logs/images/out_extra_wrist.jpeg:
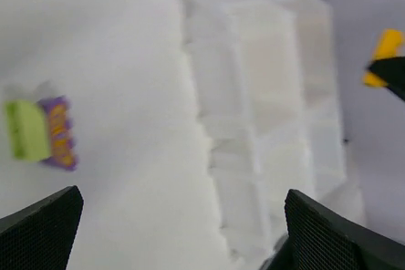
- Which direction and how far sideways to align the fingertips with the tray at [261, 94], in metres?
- 0.092 m right.
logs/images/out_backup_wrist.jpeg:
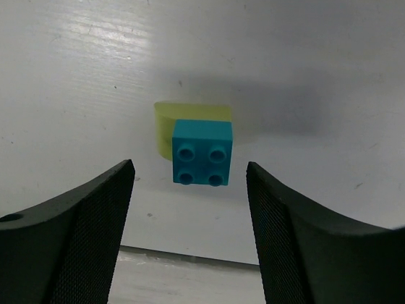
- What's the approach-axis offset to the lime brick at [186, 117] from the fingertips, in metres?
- Approximately 0.027 m.
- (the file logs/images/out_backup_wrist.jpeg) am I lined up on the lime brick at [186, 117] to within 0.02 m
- Yes.
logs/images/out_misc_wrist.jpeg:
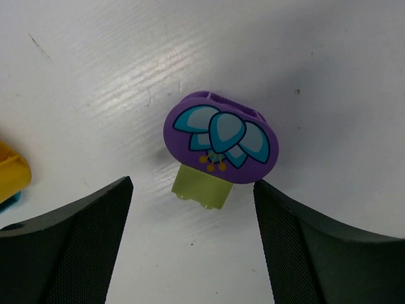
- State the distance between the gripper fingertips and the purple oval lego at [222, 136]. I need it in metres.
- Approximately 0.037 m.
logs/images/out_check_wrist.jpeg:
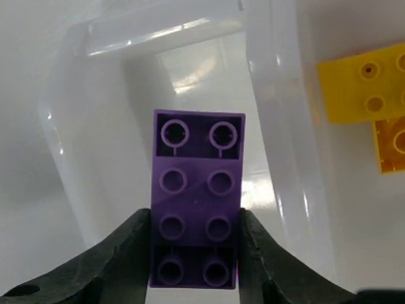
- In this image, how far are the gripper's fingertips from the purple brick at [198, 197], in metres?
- Approximately 0.011 m.
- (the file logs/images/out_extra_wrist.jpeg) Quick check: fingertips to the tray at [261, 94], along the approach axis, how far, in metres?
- Approximately 0.295 m.
